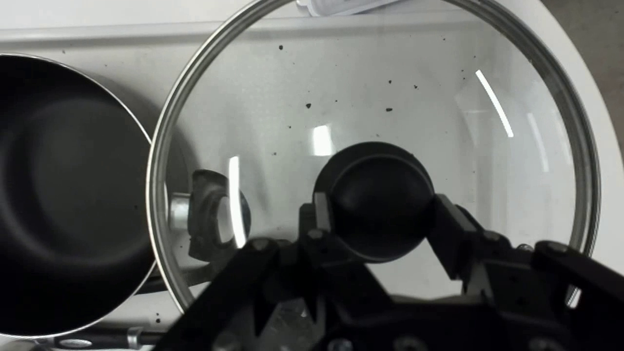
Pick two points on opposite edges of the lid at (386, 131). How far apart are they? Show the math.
Real span ≈ 24.4 cm
Endpoints: (149, 165), (580, 105)
Apparent span = √((580 - 149)² + (165 - 105)²) = 435 px
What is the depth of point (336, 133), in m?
0.409
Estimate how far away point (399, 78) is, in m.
0.402
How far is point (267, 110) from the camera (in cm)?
40.3
